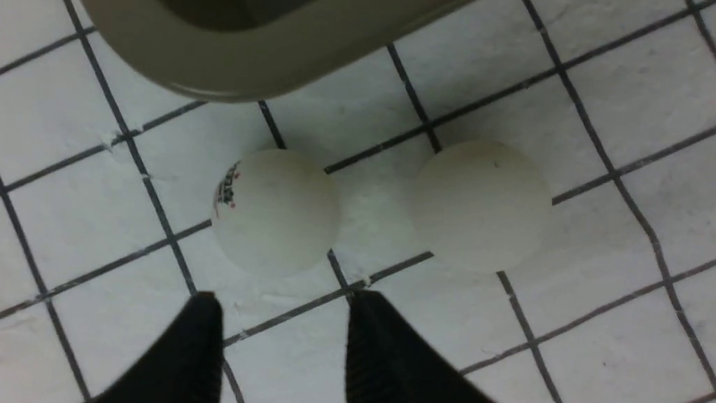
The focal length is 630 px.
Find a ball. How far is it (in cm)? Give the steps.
Position in the image: (276, 202)
Edges: (216, 236), (335, 189)
Size in pixels = sqrt((335 - 216)**2 + (236 - 189)**2) = 128 px
True size ~ 3.9 cm
Distance = focal length * true size / size in pixels = 630 * 3.9 / 128 = 19.2 cm
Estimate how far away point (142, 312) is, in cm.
21.7
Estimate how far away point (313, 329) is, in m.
0.211
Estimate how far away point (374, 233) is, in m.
0.211
